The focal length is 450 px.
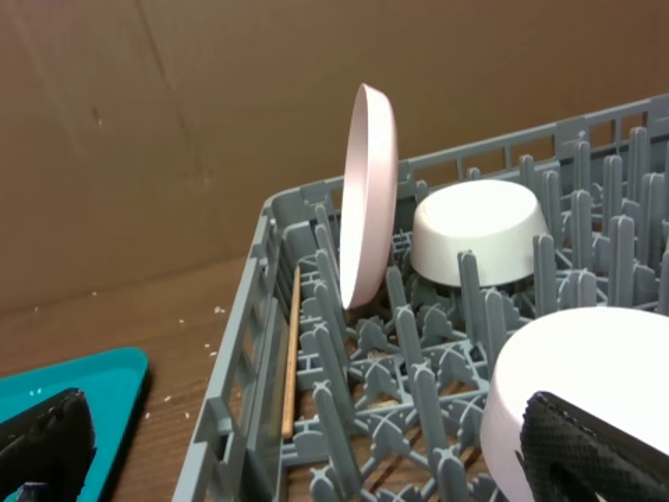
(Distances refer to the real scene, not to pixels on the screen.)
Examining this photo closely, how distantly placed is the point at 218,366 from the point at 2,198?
521 mm

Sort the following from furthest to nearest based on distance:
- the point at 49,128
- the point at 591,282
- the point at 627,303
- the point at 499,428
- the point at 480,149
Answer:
the point at 49,128 → the point at 480,149 → the point at 627,303 → the point at 591,282 → the point at 499,428

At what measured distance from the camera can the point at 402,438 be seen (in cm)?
27.6

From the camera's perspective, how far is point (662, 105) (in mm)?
482

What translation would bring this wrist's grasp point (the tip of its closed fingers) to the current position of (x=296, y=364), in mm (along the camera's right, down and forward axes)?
(-26, 59, 278)

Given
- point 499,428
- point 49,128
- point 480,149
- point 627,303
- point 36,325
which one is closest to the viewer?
point 499,428

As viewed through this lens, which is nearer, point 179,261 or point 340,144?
point 340,144

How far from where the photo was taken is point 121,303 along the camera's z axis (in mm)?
598

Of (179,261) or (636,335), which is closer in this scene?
(636,335)

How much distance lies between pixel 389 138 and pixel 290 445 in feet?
0.703

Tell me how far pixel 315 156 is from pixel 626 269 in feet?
1.231

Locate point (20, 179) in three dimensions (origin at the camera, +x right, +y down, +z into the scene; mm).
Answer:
(-419, -96, 571)

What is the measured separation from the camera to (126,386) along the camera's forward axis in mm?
423

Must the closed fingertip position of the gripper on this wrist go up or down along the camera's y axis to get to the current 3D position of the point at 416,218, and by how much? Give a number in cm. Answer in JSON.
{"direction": "up", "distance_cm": 6.3}

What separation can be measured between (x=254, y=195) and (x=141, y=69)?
0.677ft

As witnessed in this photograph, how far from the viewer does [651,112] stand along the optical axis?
484mm

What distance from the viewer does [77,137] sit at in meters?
0.554

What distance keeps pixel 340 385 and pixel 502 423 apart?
4.52 inches

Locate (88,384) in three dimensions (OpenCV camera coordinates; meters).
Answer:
(-0.252, 0.136, 0.445)

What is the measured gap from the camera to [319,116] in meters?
0.569

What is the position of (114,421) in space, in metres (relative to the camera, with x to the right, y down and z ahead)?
(-0.191, 0.149, 0.381)

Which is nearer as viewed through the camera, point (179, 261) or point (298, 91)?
point (298, 91)

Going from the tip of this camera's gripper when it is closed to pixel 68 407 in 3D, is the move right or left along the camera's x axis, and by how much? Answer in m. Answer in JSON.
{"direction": "left", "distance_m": 0.045}

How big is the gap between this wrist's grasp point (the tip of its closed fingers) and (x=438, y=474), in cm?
11.6

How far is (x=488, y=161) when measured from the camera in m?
0.505

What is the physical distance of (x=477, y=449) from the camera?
280mm

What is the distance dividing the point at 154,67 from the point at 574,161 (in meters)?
0.491
